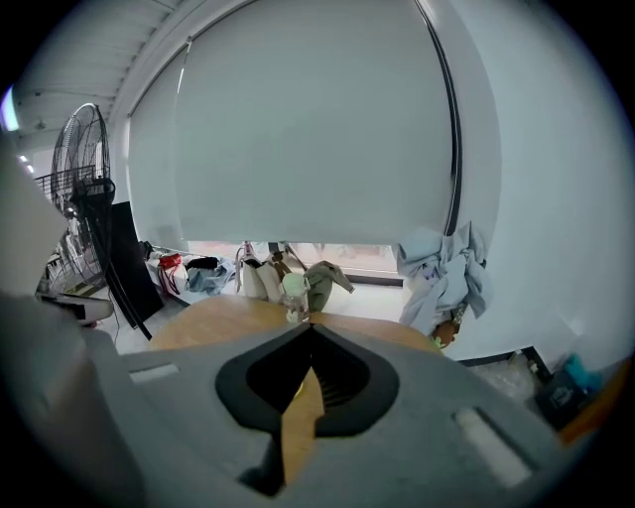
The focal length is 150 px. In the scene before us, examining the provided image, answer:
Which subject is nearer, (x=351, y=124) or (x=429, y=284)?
(x=429, y=284)

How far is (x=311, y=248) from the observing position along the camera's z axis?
0.99 meters

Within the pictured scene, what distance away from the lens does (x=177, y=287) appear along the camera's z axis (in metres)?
0.84

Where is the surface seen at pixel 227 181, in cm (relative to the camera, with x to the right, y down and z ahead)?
(-49.3, -38.9, 73.6)

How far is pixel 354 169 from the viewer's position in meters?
0.60

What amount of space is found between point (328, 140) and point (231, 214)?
0.66 metres

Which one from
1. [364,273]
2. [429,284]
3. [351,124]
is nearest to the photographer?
[429,284]

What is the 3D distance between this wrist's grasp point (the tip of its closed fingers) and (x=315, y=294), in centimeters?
43.4

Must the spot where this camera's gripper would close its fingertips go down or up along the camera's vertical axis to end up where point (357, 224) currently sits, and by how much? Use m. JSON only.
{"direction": "up", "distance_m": 0.171}

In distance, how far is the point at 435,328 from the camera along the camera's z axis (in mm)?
447

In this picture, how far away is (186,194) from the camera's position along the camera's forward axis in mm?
830

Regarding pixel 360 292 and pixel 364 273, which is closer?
pixel 360 292

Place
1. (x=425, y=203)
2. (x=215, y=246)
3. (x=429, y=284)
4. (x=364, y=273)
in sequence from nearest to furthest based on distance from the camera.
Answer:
(x=429, y=284), (x=425, y=203), (x=364, y=273), (x=215, y=246)

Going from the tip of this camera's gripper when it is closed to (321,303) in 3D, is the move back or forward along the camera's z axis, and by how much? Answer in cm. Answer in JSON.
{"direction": "forward", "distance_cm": 43.8}

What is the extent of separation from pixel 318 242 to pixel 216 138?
2.794ft

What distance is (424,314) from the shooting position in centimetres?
37.1

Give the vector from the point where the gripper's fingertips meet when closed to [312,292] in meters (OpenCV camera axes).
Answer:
(-0.003, 0.098, 0.414)

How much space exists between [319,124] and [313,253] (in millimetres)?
741

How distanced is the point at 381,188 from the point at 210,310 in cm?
90.7

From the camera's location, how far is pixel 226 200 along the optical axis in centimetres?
78.2

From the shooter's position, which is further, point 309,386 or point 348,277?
point 348,277

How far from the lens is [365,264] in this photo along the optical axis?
92.0cm

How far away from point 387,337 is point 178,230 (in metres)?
1.52

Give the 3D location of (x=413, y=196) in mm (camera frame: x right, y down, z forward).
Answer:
(443, -238, 584)

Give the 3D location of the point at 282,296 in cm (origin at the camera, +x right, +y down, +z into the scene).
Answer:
(-10.1, 14.4, 44.8)

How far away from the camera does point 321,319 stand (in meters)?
0.50

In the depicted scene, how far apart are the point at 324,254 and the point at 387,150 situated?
2.325 ft
